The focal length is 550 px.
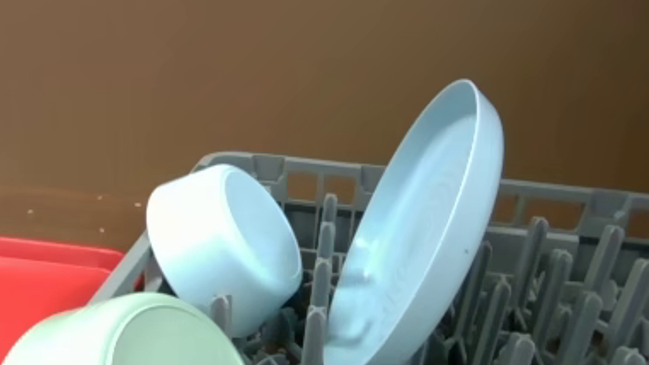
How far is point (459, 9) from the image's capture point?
0.570m

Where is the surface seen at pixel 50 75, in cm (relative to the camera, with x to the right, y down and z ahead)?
(-29.8, -11.7, 57.7)

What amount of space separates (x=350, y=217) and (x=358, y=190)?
0.086ft

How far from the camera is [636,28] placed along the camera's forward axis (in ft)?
1.907

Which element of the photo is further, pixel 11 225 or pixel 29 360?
pixel 11 225

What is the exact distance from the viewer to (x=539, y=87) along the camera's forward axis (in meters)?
0.599

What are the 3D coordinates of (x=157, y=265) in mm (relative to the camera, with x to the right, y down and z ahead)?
(-103, 51, 329)

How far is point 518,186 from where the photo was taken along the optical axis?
0.479 m

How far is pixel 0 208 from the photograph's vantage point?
0.557m

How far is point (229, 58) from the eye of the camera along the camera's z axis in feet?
1.898

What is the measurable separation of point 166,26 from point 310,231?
0.263 metres

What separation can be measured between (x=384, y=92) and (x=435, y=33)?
0.075m

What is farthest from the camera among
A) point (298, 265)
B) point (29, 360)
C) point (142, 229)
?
point (142, 229)

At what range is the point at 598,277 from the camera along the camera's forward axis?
45.5 centimetres

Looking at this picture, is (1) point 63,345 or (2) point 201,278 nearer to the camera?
(1) point 63,345

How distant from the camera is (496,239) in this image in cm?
48.7

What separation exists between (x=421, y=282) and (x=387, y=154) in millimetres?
384

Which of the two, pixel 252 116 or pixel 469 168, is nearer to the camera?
pixel 469 168

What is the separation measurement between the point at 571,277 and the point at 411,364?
9.47 inches

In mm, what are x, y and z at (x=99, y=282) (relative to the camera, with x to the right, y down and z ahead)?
(-191, 84, 446)

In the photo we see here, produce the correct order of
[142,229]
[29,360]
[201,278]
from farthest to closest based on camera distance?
1. [142,229]
2. [201,278]
3. [29,360]

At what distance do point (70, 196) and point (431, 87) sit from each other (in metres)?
0.414

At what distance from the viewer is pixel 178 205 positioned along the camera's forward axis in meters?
0.332
